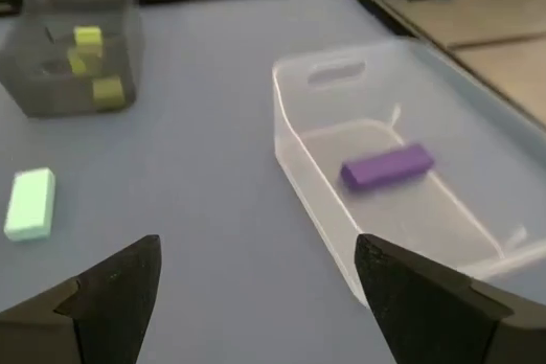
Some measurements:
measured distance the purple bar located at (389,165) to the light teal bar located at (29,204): 29.0 centimeters
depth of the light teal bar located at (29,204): 26.3 centimeters
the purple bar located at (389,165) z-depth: 27.7 centimeters
